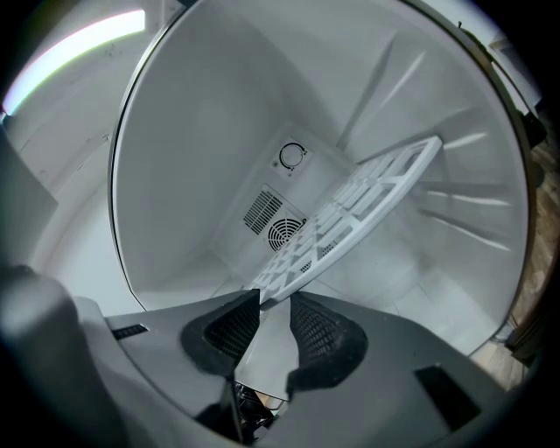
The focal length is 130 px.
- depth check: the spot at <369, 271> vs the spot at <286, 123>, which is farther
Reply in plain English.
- The spot at <369, 271> lies farther out.
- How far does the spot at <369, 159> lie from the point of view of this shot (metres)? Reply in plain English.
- Around 0.129 m.
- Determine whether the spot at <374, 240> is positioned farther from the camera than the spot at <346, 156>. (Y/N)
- Y
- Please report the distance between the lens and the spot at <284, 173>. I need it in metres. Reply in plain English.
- Estimated at 0.229 m.
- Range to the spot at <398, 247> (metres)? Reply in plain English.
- Maybe 0.203 m.
